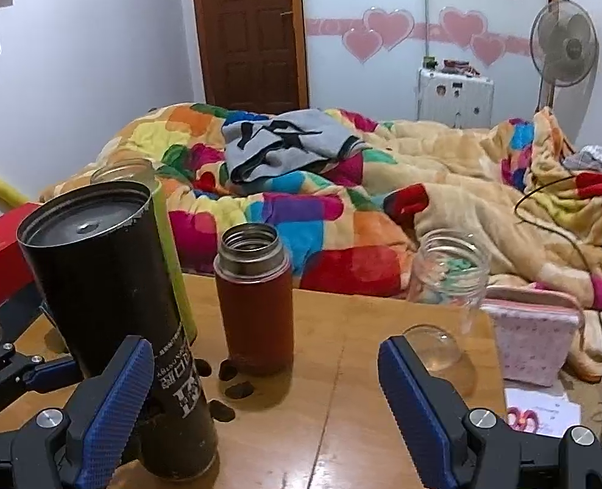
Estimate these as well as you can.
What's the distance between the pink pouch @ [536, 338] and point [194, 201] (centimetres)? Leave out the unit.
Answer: 62.9
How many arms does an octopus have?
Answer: An octopus has eight arms.
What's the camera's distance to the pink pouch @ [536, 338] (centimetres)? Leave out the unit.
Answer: 45.9
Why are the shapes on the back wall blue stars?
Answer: They're pink hearts, not blue stars.
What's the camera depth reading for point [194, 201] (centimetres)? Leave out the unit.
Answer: 68.7
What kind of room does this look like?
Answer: It looks like a bedroom, with a table in front of a bed covered in colourful blankets.
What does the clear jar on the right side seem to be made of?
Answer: Clear glass or plastic.
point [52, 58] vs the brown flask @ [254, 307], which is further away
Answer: point [52, 58]
